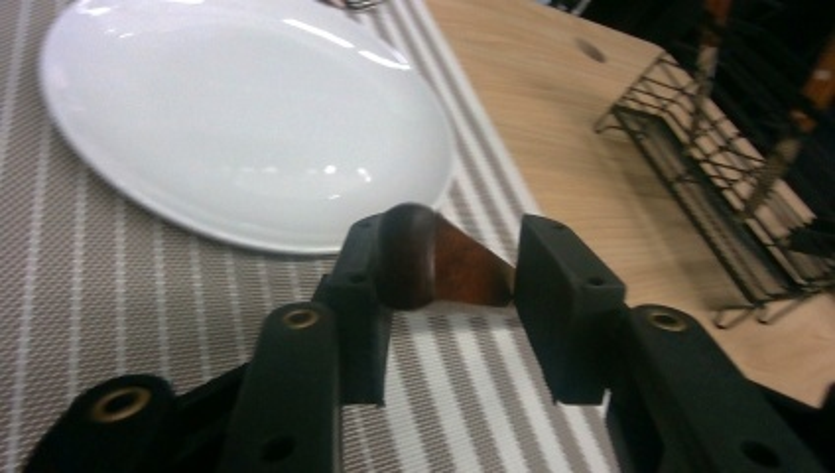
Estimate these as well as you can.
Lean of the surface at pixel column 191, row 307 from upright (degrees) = 89
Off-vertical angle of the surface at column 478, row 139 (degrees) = 90
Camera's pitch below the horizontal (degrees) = 47
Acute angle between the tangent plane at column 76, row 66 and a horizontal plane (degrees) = 34
